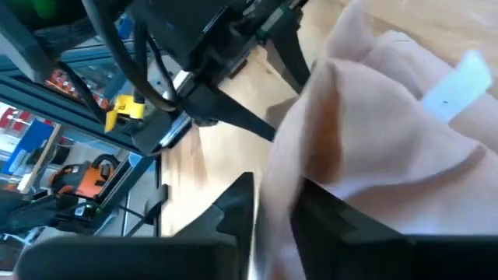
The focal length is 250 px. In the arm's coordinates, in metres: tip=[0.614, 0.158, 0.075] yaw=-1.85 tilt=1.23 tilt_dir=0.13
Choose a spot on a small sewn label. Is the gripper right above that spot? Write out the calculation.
Small sewn label: at (464, 85)
Where the gripper would land: (352, 222)
Gap right in the picture ≈ 0.078 m
Gap up in the picture ≈ 0.050 m
Picture right, in the arm's axes = (cos(yaw), sin(yaw)) = (cos(-1.85), sin(-1.85)) = (-0.276, -0.961)
Picture up, in the arm's axes = (-sin(yaw), cos(yaw)) = (0.961, -0.276)
Move = gap right * picture right + gap up * picture up = 0.078 * (-0.276, -0.961) + 0.050 * (0.961, -0.276) = (0.027, -0.089) m
Target = tip + move = (0.614, 0.158) + (0.027, -0.089) = (0.641, 0.069) m
Length of the move = sqrt(0.027^2 + (-0.089)^2) = 0.093 m
Lined up (within 0.02 m)? 0.093 >= 0.02, so no
